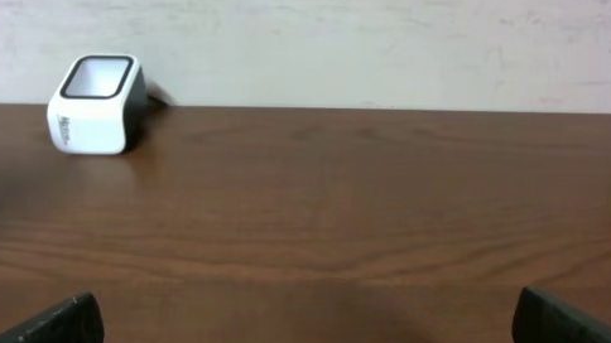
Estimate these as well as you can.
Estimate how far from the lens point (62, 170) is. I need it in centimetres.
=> The camera is separated from point (62, 170) by 45.4 cm.
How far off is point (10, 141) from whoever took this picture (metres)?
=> In camera coordinates, point (10, 141) has a depth of 0.511 m.
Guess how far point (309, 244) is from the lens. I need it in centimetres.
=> The distance between the lens and point (309, 244) is 35.6 cm.
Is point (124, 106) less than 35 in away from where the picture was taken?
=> yes
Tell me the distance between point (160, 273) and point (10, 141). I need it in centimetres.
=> The 3D distance between point (160, 273) and point (10, 141) comes to 33.8 cm.
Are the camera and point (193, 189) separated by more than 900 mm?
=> no
